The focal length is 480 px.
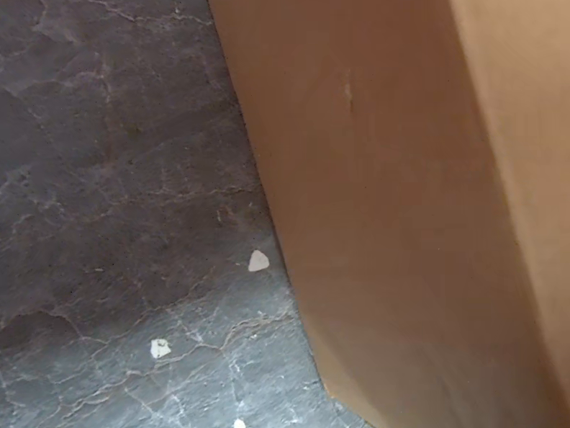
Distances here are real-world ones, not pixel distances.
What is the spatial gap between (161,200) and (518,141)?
17.6cm

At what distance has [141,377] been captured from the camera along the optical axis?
21.0 cm

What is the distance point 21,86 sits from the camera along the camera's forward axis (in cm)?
21.5

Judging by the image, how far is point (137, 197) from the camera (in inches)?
8.53

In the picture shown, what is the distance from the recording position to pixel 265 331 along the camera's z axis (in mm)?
219

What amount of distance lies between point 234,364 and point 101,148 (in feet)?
0.315

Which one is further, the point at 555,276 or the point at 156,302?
the point at 156,302

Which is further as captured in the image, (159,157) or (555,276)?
(159,157)

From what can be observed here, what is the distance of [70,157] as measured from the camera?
21.4cm

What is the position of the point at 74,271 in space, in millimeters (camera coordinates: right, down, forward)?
(-74, 20, 210)

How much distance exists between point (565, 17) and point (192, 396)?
7.57 inches

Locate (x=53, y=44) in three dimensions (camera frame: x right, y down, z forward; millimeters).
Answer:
(-84, -61, 218)

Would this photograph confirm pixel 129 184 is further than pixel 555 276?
Yes

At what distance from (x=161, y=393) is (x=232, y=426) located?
1.20 inches

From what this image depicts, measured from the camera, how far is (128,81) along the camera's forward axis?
0.725ft

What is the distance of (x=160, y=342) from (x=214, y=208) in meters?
0.054

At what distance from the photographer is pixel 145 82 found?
22.2 centimetres

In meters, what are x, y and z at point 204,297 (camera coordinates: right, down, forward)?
(-0.030, 0.032, 0.217)

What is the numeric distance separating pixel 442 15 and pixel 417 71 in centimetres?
1.0

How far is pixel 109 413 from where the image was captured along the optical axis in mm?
207

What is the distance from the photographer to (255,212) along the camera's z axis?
224mm
